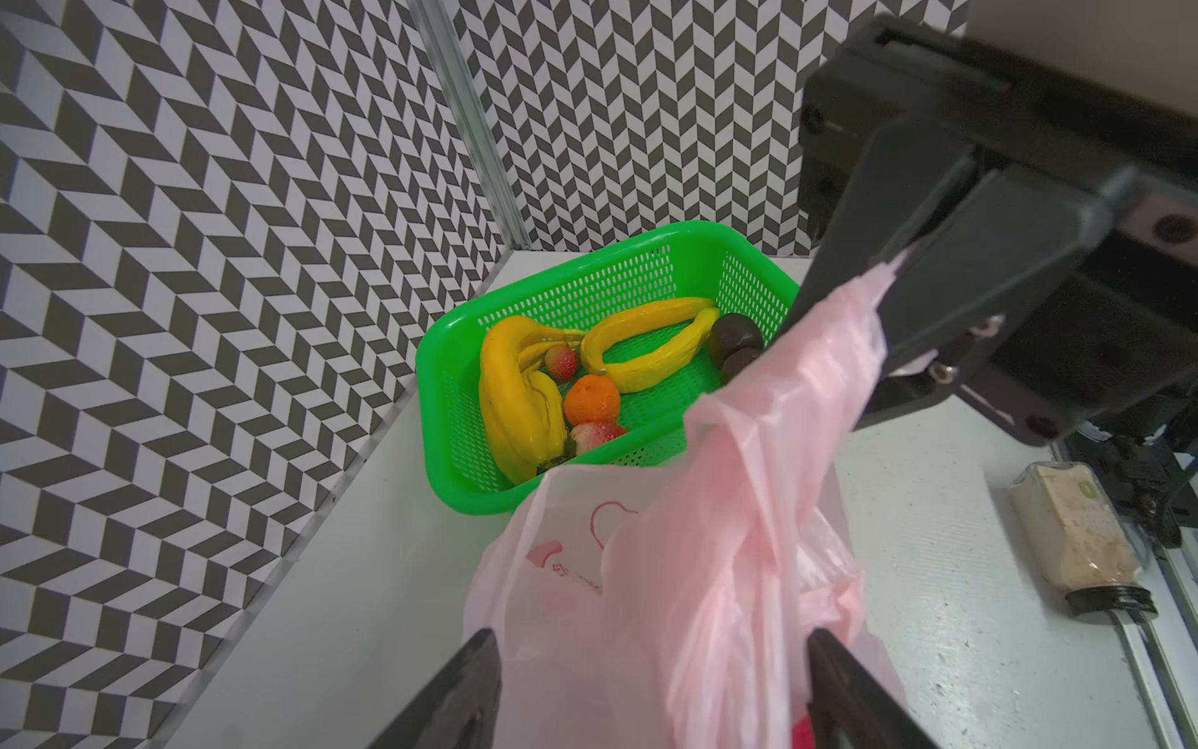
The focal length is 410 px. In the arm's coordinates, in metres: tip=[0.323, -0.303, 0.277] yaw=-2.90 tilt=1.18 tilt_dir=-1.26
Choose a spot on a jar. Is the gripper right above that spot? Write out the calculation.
Jar: at (1077, 538)
Spot straight below the gripper: below the picture
Error right in the picture ~ 0.281 m
Error up in the picture ~ 0.108 m
Picture right, in the arm's axes = (cos(yaw), sin(yaw)) = (cos(-2.90), sin(-2.90)) = (-0.971, -0.239)
Picture up, in the arm's axes = (-sin(yaw), cos(yaw)) = (0.239, -0.971)
Move = error right * picture right + error up * picture up = 0.281 * (-0.971, -0.239) + 0.108 * (0.239, -0.971) = (-0.247, -0.172) m
New position = tip + move = (0.323, -0.303) + (-0.247, -0.172) = (0.076, -0.475) m
Length of the move = sqrt((-0.247)**2 + (-0.172)**2) = 0.301 m
Lined up (within 0.02 m)? 0.301 >= 0.02, so no
